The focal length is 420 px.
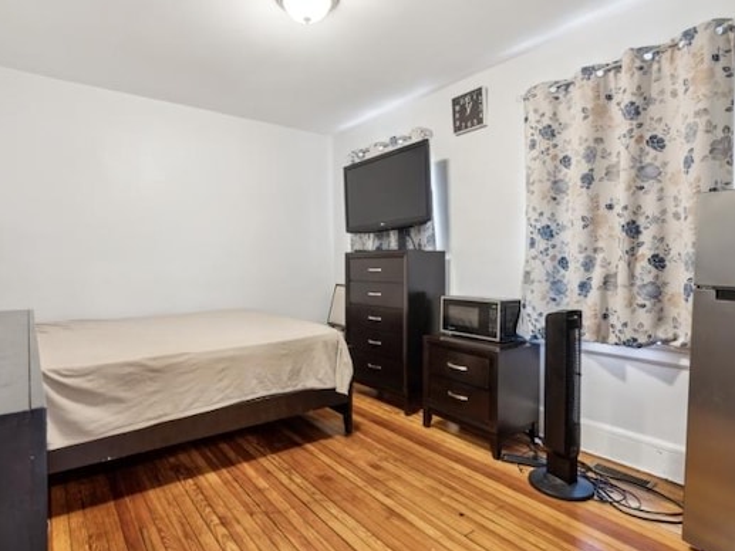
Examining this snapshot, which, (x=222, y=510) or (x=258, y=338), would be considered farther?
(x=258, y=338)

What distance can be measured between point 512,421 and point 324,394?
1.16 m

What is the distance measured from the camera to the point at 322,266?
476cm

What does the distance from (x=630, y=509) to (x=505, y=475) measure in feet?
1.81

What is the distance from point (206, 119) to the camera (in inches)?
153

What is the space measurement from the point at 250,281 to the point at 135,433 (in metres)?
2.33

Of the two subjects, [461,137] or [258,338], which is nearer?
[258,338]

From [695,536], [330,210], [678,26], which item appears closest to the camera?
[695,536]

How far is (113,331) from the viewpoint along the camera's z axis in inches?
106

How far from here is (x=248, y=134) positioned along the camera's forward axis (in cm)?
417

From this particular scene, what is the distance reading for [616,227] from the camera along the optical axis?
8.00 ft

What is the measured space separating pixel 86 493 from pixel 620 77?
11.6 ft

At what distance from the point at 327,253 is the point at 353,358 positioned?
4.87ft

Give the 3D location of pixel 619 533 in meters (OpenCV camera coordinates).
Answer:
(1.05, 1.08, 1.89)

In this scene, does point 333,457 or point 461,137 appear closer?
point 333,457

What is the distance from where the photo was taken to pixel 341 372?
2.76 meters

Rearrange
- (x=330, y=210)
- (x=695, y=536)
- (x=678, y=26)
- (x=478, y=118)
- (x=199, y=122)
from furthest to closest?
(x=330, y=210) → (x=199, y=122) → (x=478, y=118) → (x=678, y=26) → (x=695, y=536)

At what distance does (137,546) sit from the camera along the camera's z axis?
65.6 inches

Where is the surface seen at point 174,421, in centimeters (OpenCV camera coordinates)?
(-101, 75, 214)

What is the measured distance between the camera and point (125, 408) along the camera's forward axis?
195 centimetres

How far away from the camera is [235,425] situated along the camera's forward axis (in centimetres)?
236

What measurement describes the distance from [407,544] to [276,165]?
364 centimetres

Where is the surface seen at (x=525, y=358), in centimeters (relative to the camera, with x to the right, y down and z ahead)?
(98, 52, 275)
